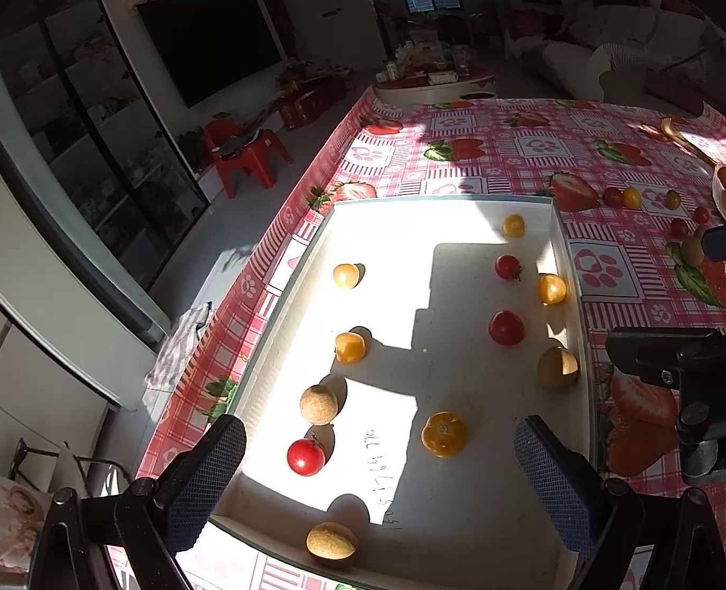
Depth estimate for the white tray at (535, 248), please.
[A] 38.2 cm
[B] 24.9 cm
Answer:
[B]
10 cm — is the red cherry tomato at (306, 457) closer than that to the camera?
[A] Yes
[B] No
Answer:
[B]
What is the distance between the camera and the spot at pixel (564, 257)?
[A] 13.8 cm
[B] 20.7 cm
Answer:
[B]
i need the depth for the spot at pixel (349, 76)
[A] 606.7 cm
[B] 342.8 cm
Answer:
[B]
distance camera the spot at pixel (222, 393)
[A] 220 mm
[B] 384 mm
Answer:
[A]
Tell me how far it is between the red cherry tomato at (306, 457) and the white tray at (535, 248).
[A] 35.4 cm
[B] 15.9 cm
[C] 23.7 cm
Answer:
[C]
